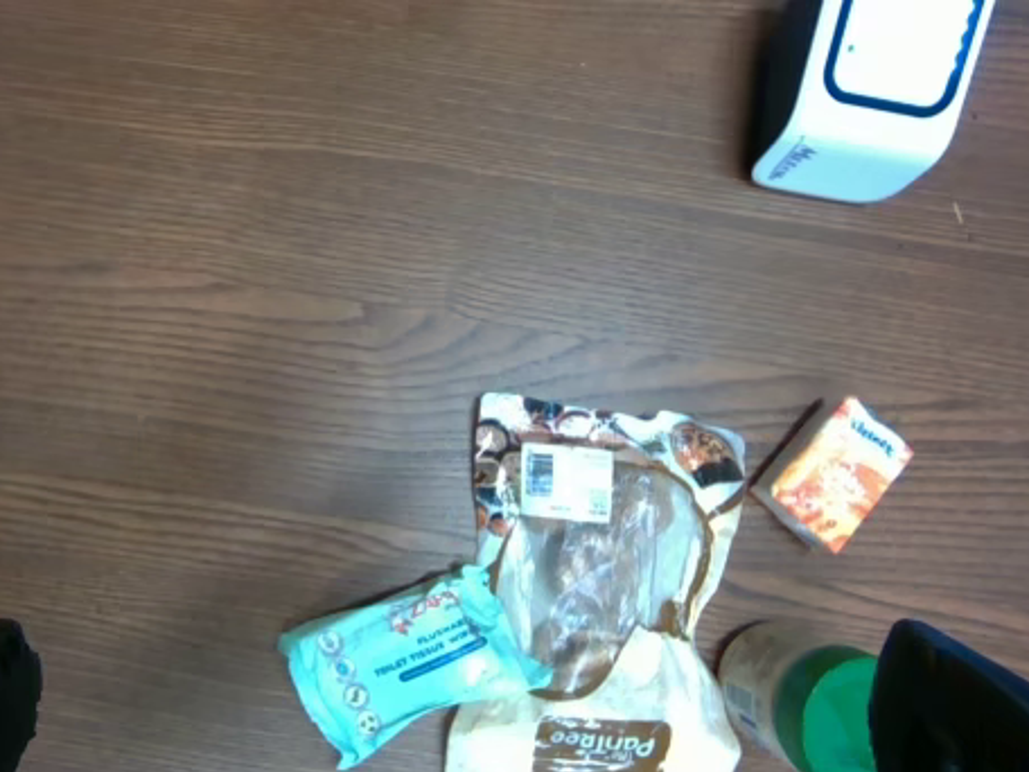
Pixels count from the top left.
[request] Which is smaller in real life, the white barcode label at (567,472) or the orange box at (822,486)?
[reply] The white barcode label
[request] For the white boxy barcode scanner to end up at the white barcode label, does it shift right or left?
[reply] Left
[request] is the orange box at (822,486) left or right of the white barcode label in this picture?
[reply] Right
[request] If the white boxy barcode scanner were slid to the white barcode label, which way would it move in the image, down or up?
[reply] Down
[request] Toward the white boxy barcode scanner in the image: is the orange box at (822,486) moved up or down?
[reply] Up
